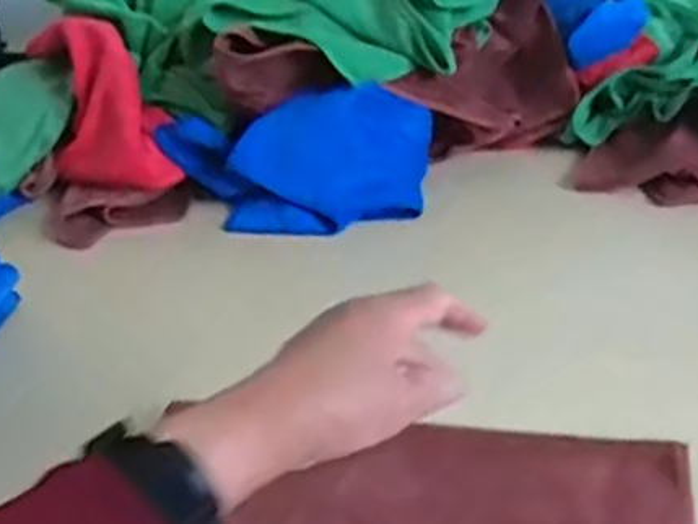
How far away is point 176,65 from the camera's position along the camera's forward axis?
3.325 ft

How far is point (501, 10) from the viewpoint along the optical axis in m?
1.014

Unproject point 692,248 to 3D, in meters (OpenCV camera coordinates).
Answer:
(0.295, -0.012, 0.803)

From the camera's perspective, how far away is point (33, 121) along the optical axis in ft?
3.248

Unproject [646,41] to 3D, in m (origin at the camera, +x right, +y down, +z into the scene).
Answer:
(0.329, -0.244, 1.031)

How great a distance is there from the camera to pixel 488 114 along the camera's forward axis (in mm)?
962

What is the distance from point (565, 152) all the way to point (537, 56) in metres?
0.122

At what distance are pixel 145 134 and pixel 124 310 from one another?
0.196 meters

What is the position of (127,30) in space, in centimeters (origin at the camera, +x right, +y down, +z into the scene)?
(-24.9, -26.1, 102.8)

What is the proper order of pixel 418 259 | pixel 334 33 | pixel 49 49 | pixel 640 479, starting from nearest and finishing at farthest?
1. pixel 640 479
2. pixel 418 259
3. pixel 334 33
4. pixel 49 49

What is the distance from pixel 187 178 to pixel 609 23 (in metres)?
0.473

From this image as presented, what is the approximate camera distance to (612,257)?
805mm

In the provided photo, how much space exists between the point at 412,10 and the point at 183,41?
0.257 meters

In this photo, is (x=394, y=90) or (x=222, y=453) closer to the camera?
(x=222, y=453)

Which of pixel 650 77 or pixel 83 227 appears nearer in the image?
pixel 83 227

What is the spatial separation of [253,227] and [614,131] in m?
0.400

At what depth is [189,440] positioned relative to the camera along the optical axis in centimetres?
35.2

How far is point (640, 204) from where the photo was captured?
872 mm

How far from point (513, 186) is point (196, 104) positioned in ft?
1.102

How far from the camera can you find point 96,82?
939mm

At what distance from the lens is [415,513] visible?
528mm

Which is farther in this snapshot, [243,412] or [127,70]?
[127,70]

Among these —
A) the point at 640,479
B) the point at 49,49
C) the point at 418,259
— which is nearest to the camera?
the point at 640,479
